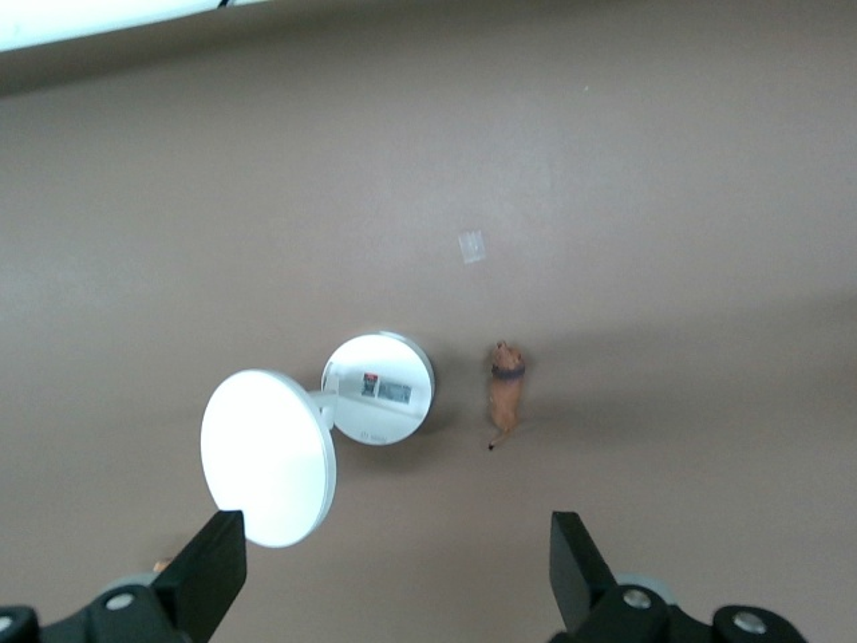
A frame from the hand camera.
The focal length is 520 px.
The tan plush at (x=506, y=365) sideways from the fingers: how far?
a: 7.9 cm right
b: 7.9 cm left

a

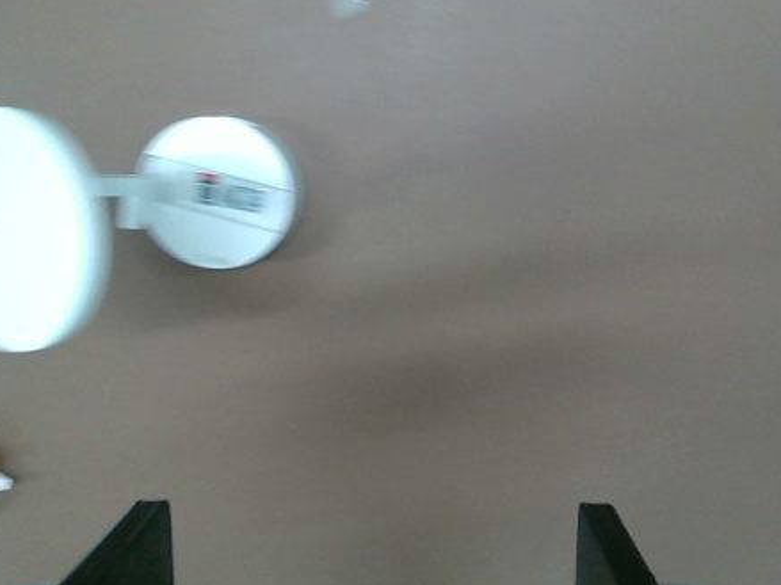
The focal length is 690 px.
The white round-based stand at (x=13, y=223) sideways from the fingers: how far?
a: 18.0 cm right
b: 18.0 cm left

b

